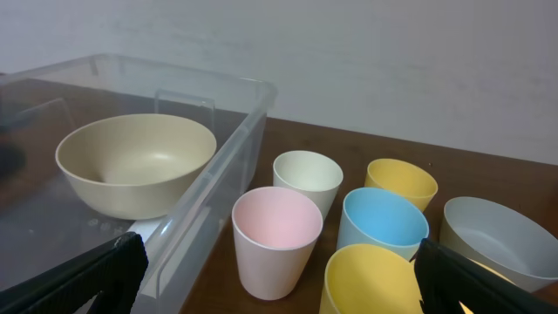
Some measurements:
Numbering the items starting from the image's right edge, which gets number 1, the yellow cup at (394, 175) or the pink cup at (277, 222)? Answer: the yellow cup
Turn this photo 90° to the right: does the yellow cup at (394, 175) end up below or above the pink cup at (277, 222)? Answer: below
